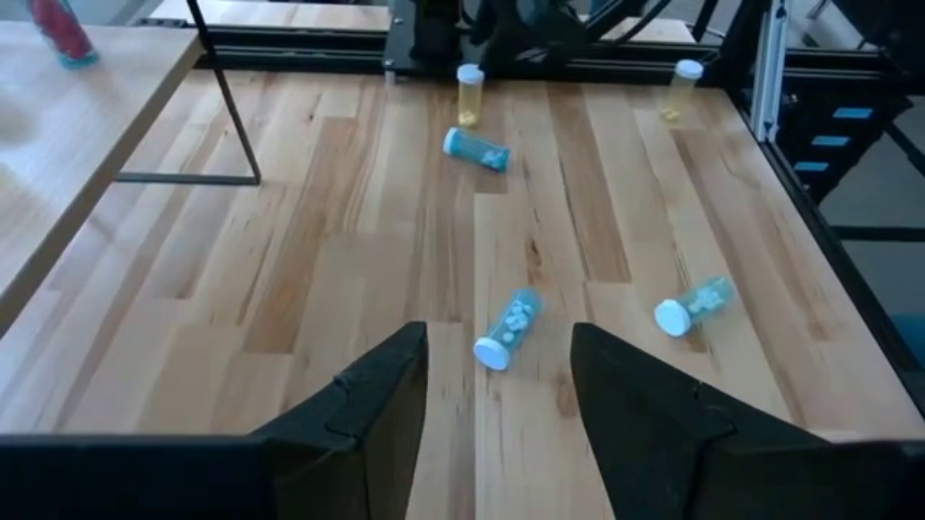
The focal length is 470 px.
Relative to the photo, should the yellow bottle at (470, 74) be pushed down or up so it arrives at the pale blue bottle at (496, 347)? down
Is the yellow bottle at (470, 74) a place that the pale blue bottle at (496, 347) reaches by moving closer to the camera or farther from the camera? farther
